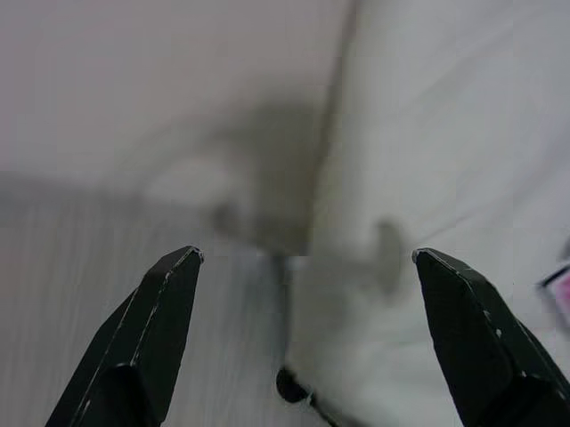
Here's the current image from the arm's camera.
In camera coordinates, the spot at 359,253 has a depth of 5.5 in.
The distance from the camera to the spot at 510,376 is 2.6 in.
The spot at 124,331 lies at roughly 2.8 in from the camera.
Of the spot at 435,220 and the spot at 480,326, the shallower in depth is the spot at 480,326.
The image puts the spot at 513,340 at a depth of 2.8 in.
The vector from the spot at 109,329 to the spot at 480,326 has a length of 3.0 in.
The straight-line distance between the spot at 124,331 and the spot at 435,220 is 4.6 in.
